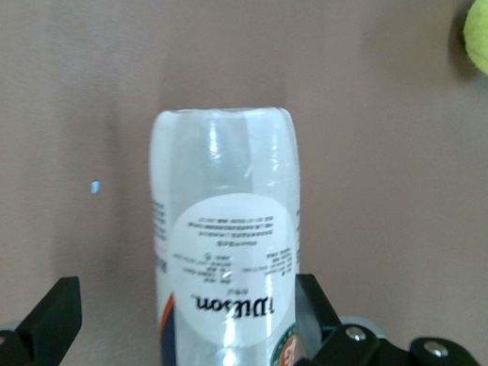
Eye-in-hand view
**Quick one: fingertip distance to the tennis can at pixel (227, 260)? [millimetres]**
20 millimetres

